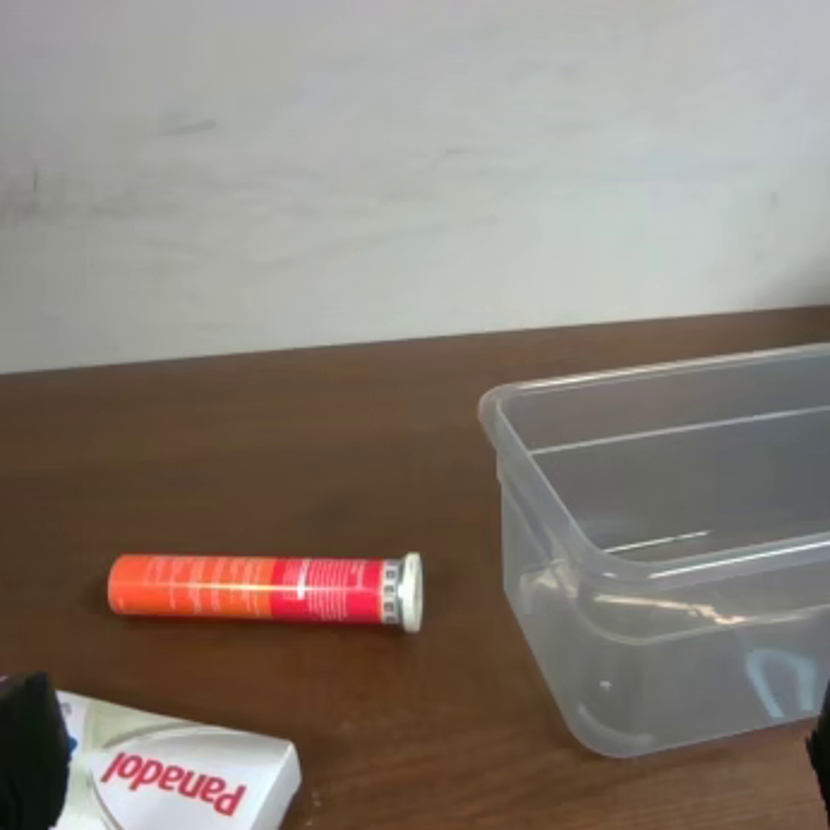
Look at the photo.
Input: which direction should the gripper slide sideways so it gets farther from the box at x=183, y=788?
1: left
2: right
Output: 2
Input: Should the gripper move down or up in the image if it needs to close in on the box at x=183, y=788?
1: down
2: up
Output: 1
